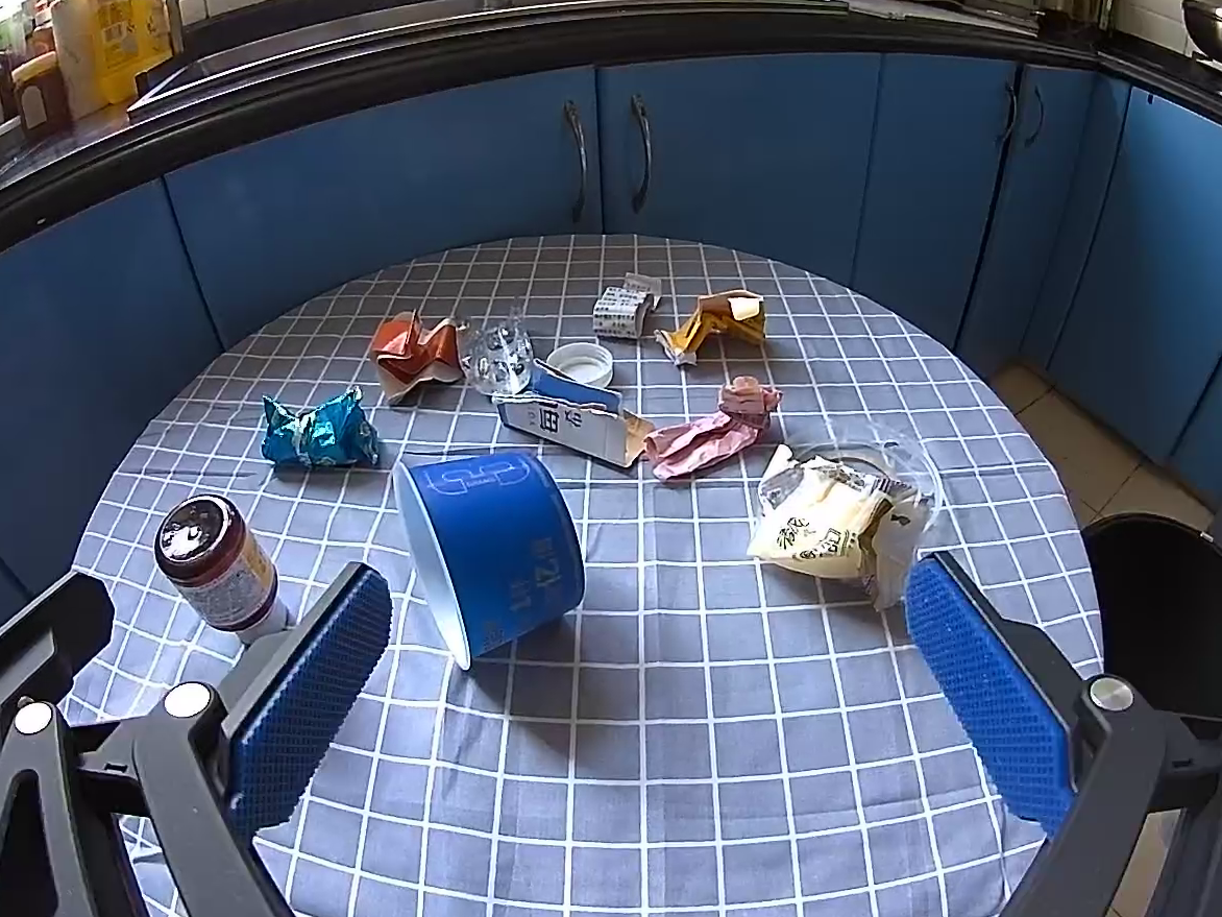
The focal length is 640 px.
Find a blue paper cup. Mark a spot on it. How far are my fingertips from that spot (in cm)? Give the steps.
Where the fingertips would meet: at (651, 557), depth ≈ 12.9 cm
Blue paper cup: at (495, 554), depth ≈ 21.0 cm
Forward = object depth - fingertip depth = 21.0 - 12.9 = 8.1 cm
Right of the fingertips ≈ -5.3 cm
Down from the fingertips ≈ 2.3 cm
Distance = √(forward² + right² + down²) = √(8.1² + (-5.3)² + 2.3²) = 9.9 cm
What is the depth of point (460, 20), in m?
0.49
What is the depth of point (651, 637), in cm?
25.7
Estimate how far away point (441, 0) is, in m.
0.83
